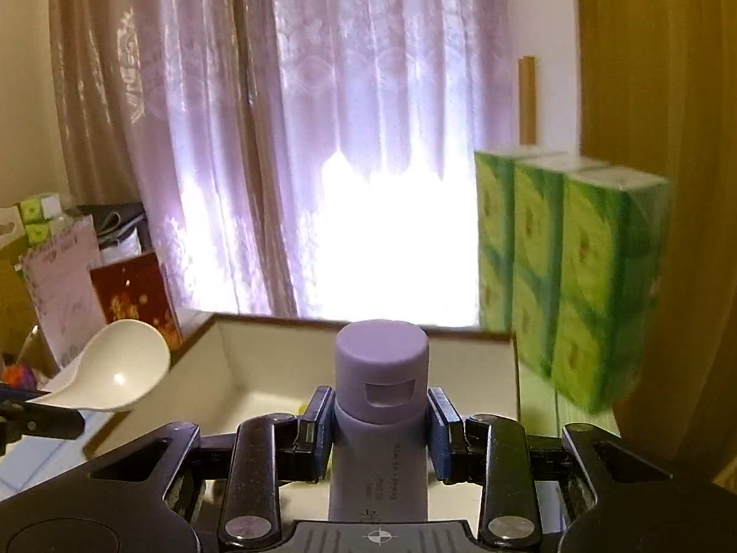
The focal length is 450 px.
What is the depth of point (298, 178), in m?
1.485
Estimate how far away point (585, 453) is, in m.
0.076
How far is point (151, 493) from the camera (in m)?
0.061
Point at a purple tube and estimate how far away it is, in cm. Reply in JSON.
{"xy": [378, 477], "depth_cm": 11.2}
